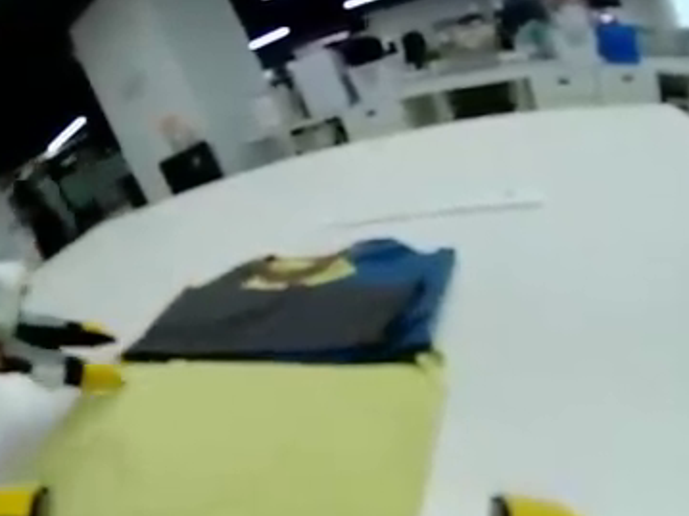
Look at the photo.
Question: Tell me the distance between the camera and the spot at 75,37. Say it as you would aloud.
Answer: two hundred fifty-two centimetres

Question: camera to the spot at 144,27 distance pls
Say it as you would aloud.
Answer: two hundred thirty-six centimetres

Question: What depth does the camera see the spot at 202,131 at? Say it as you would aloud.
Answer: two hundred sixty-six centimetres

Question: Which has more distance from the camera: the spot at 363,292 or the spot at 221,16?
Answer: the spot at 221,16

